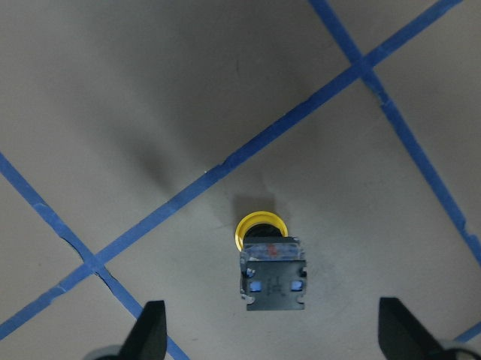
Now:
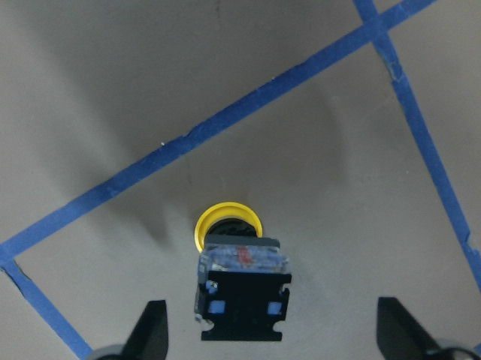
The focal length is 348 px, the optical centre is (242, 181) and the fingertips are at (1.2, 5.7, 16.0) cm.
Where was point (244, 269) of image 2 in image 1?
[272, 259]
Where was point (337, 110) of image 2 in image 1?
[338, 133]
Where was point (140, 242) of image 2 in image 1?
[194, 247]
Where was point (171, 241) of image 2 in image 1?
[218, 244]
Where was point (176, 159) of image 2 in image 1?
[216, 182]
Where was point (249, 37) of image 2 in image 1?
[263, 86]
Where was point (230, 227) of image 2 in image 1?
[261, 231]
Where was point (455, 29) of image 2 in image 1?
[429, 59]
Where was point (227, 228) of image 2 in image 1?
[259, 231]
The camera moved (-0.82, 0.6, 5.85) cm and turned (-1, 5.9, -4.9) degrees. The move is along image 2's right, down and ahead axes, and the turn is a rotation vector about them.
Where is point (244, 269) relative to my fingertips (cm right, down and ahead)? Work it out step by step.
In image 1: (272, 259)
Lens distortion: small
Corrected for the turn = (272, 259) rotated by (1, -5.9, 4.9) degrees = (230, 253)
Disparity in y = 253 - 269 = -16 px
Pixels from centre = 253 - 181 = 72 px
Depth = (focal length · move down - pixels from centre · move ahead) / disparity = (348 · 0.6 - 72 · 5.85) / (-16) = (208.8 - 421.2) / (-16) = -212.4 / (-16) = 13.3 cm
Right of the camera = (x - centre x) · depth / focal length = (244 - 242) · 13.3 / 348 = 0.1 cm
Down from the camera = (y - centre y) · depth / focal length = (269 - 181) · 13.3 / 348 = 3.4 cm
From the fingertips = (right, down, depth) - fingertips = (0.1, 3.4, 13.3) - (1.2, 5.7, 16.0) = (-1.1, -2.3, -2.7) cm
Between the fingers? no
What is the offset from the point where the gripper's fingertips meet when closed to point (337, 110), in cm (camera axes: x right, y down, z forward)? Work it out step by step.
In image 1: (338, 133)
Lens distortion: small
Corrected for the turn = (338, 133) rotated by (1, -5.9, 4.9) degrees = (304, 135)
Disparity in x = 304 - 337 = -33 px
Pixels from centre = 304 - 242 = 62 px
Depth = (focal length · move right - pixels from centre · move ahead) / disparity = (348 · (-0.82) - 62 · 5.85) / (-33) = (-285.36 - 362.7) / (-33) = -648.06 / (-33) = 19.6 cm
Right of the camera = (x - centre x) · depth / focal length = (337 - 242) · 19.6 / 348 = 5.4 cm
Down from the camera = (y - centre y) · depth / focal length = (110 - 181) · 19.6 / 348 = -4.0 cm
From the fingertips = (right, down, depth) - fingertips = (5.4, -4.0, 19.6) - (1.2, 5.7, 16.0) = (4.2, -9.7, 3.6) cm
Between the fingers? no
